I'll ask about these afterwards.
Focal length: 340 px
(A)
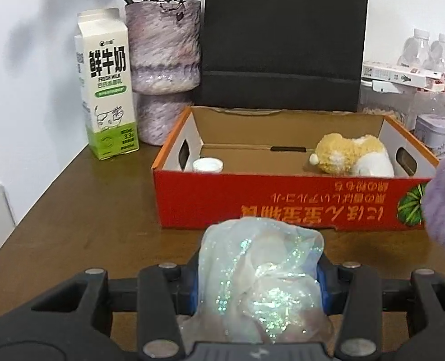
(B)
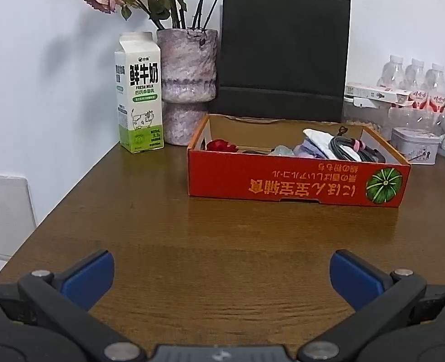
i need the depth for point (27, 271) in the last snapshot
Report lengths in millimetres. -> 312 millimetres
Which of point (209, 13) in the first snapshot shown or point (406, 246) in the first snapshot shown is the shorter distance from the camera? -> point (406, 246) in the first snapshot shown
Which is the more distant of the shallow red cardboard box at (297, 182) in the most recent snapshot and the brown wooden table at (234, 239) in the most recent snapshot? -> the shallow red cardboard box
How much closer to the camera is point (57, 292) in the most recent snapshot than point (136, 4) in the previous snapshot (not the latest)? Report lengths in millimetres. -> 370 millimetres
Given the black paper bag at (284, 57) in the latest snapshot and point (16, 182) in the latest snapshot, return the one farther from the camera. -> point (16, 182) in the latest snapshot
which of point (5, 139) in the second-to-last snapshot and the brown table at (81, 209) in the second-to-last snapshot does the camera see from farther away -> point (5, 139) in the second-to-last snapshot
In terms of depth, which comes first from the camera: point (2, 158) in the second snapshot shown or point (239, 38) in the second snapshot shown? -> point (239, 38) in the second snapshot shown
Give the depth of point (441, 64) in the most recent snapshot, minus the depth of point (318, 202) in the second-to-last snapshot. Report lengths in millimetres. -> 367 millimetres
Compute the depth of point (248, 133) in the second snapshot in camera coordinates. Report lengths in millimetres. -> 676 millimetres
